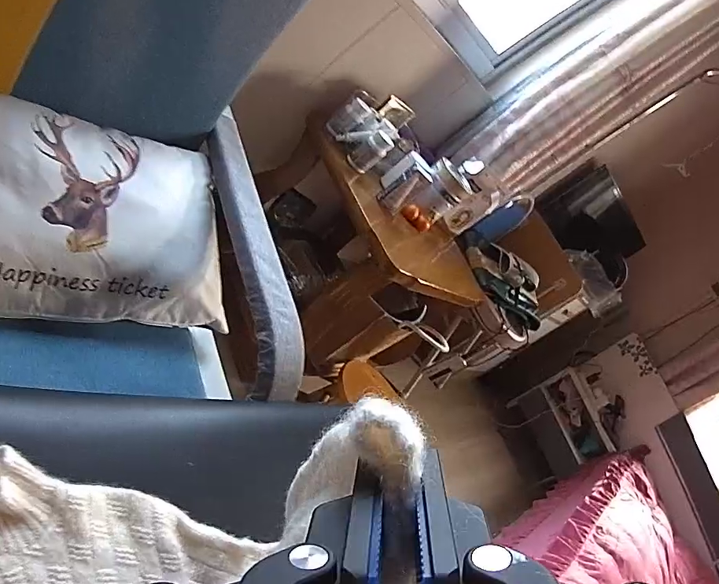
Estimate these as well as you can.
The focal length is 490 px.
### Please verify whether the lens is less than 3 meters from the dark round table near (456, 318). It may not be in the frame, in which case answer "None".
None

### Need depth of the pink bed near (616, 535) from the camera. It may not be in the frame, in which case answer "None".
1.232 meters

### Find a deer pillow and give the pixel. It may not be in the frame, in which case answer "None".
(64, 219)

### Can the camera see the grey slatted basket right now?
No

### Where in the image do you see a cluttered wooden desk, and how far from the camera (in metres)? It may not be in the frame, in which case answer "None".
(418, 245), 1.223 meters

